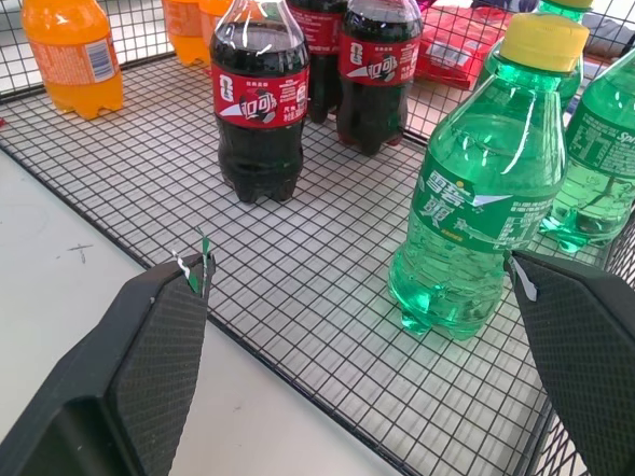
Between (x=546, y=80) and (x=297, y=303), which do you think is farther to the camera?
(x=297, y=303)

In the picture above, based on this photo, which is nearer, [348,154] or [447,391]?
[447,391]

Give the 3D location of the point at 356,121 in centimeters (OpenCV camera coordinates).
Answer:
(3.2, -9.5, 34.6)

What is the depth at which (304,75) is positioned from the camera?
0.27m

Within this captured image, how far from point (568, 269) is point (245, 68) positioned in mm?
223

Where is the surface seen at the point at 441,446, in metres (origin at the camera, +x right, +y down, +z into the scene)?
(0.060, 0.101, 0.203)

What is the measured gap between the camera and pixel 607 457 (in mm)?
67

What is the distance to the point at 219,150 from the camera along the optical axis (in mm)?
295

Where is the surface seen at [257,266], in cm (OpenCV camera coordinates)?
(-3.9, 1.8, 27.8)

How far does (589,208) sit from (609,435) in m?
0.26

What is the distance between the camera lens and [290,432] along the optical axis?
0.20m

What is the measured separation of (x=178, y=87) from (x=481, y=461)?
0.43 meters

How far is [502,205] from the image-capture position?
17.6cm

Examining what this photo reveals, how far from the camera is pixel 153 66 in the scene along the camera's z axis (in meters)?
0.49

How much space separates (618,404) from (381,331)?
0.617 feet

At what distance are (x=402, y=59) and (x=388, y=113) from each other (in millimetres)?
43

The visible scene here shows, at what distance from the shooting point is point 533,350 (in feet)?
0.30

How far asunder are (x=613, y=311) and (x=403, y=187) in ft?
0.98

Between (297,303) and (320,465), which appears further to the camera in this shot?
(297,303)

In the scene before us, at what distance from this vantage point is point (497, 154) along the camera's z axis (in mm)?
172

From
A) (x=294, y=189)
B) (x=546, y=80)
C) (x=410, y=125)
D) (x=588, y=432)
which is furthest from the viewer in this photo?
(x=410, y=125)

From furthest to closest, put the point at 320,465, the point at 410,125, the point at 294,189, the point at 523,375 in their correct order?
the point at 410,125
the point at 294,189
the point at 523,375
the point at 320,465

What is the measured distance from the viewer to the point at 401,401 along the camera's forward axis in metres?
0.22
